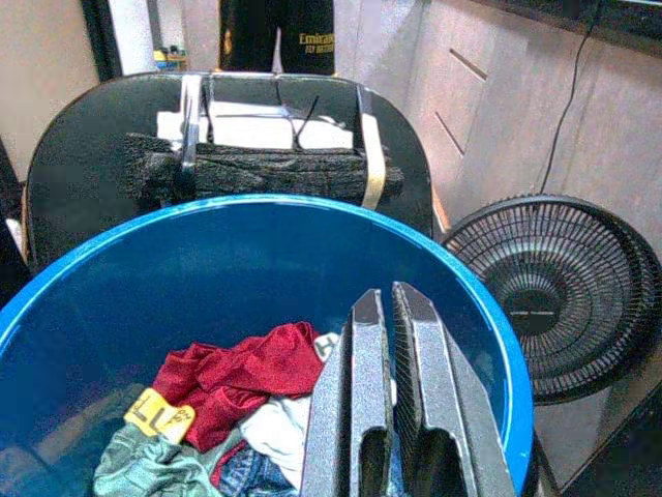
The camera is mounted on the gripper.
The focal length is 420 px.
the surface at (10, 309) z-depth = 0.241 m
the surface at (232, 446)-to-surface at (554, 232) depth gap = 0.230 m
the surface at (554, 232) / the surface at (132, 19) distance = 0.959 m
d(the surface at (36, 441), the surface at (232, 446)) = 0.139 m
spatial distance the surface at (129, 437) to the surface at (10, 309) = 0.147 m
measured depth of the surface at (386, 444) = 0.073 m
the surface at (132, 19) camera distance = 0.923 m
